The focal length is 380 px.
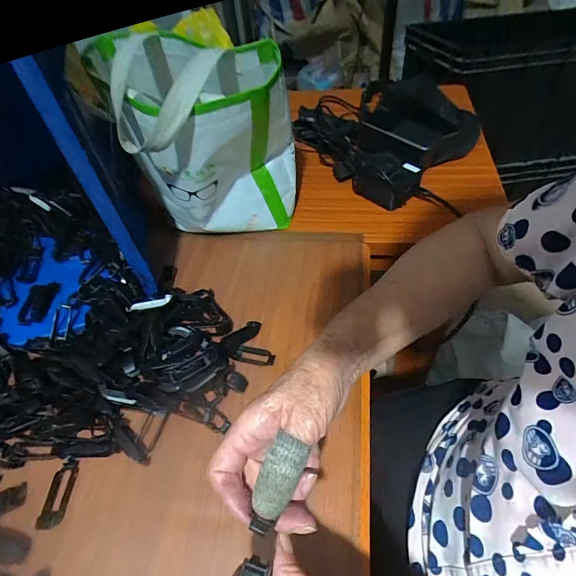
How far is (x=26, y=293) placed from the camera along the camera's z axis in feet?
1.597

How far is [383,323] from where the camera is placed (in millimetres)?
313

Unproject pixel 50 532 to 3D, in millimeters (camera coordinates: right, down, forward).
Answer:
(-216, 222, 341)

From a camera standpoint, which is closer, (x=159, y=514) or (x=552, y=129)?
(x=159, y=514)

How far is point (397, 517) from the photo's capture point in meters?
0.628

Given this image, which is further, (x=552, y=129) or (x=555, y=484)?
(x=552, y=129)

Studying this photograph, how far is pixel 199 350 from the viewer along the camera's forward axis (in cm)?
42.2

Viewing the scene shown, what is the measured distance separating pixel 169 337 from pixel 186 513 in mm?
177

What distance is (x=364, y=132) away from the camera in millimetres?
644

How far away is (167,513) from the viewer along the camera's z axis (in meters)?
0.342

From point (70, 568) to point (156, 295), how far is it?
0.900ft

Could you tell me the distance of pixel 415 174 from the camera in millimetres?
579

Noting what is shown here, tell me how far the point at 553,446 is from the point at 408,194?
407mm

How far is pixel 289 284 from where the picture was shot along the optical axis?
1.655 ft

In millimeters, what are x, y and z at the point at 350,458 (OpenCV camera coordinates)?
(59, 161, 355)

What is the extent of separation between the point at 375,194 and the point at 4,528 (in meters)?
0.609

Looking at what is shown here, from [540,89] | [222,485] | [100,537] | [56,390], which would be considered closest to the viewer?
[222,485]

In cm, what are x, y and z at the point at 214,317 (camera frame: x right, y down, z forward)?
(-9.0, 3.6, 46.2)

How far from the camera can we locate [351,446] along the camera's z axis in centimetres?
36.1

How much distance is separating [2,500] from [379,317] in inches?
15.52

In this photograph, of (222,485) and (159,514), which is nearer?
(222,485)

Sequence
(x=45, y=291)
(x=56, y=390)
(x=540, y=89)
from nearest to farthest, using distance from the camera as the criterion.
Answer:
(x=56, y=390), (x=45, y=291), (x=540, y=89)

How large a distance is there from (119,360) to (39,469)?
125 millimetres
